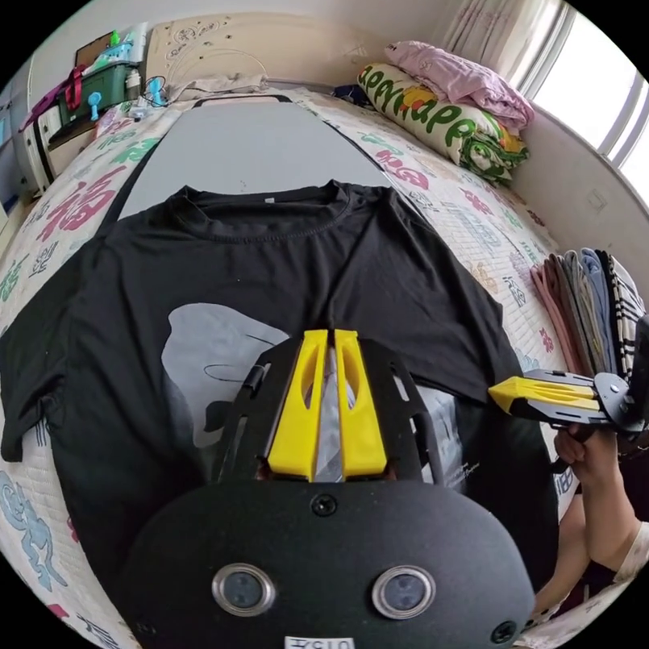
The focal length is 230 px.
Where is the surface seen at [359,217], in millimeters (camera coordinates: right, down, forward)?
(52, -163, 320)

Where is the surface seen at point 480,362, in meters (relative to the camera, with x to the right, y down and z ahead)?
(0.195, 0.047, 0.242)

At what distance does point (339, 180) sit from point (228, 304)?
1.077 feet

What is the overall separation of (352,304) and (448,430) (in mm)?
168

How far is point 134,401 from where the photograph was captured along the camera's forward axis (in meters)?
0.149

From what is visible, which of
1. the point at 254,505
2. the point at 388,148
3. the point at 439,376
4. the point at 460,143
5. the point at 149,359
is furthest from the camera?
the point at 460,143

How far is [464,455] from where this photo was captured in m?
0.186

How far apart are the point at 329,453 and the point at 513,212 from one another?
1.258m

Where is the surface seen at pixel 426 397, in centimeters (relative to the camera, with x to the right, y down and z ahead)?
(10.3, 7.3, 20.6)

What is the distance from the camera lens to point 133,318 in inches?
7.12

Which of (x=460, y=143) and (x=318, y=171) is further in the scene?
(x=460, y=143)

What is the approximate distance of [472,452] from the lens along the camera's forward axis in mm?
189

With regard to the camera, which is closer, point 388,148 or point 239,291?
point 239,291

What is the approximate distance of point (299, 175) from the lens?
1.196 ft

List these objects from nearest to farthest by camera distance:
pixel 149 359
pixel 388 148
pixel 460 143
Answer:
pixel 149 359
pixel 388 148
pixel 460 143

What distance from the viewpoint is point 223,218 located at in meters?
0.266

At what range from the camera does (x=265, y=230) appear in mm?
270

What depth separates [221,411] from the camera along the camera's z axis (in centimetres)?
16.7

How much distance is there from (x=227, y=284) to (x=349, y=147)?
21.17 inches

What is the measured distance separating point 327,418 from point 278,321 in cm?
10.1

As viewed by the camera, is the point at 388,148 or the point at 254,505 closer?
the point at 254,505

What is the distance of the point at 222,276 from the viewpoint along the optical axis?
0.226m

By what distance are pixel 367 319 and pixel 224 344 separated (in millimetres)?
144
